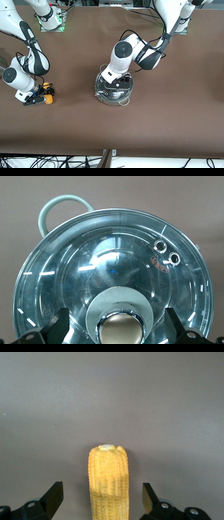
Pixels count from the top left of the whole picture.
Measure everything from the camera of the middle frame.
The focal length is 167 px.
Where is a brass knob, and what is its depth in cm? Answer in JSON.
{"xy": [119, 333], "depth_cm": 14.6}
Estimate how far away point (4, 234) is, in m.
0.313
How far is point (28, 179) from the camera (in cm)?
31.1
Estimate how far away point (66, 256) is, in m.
0.216
